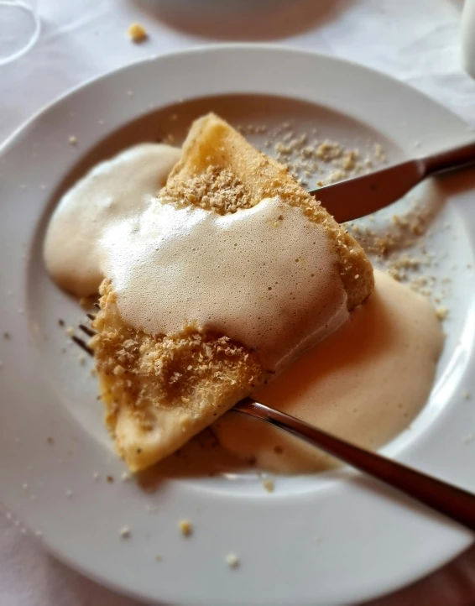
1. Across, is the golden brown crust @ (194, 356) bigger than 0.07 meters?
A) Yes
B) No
A) Yes
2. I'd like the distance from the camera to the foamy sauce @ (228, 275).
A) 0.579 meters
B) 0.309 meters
B) 0.309 meters
